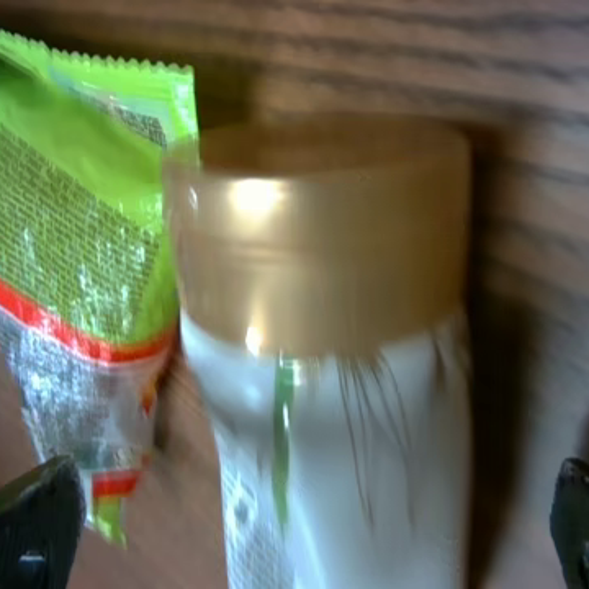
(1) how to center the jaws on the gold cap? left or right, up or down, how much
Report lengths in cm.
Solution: right: 0.1 / up: 5.1
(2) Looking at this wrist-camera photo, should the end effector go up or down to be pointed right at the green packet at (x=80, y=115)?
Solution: up
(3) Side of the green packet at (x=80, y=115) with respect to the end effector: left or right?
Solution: left
